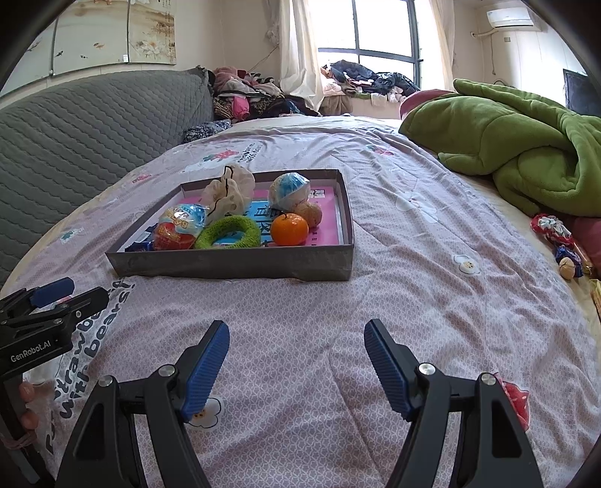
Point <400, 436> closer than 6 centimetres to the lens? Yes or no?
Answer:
no
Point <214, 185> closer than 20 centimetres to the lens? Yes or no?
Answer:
no
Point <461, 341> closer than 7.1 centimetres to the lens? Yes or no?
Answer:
no
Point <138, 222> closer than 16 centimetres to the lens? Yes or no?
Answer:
no
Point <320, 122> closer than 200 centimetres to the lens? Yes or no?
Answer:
yes
